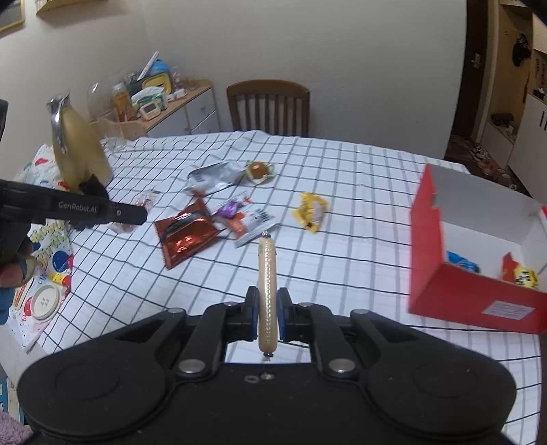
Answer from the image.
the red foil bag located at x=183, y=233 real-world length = 9.0 cm
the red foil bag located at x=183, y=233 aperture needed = 6.4 cm
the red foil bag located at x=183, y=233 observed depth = 37.5 cm
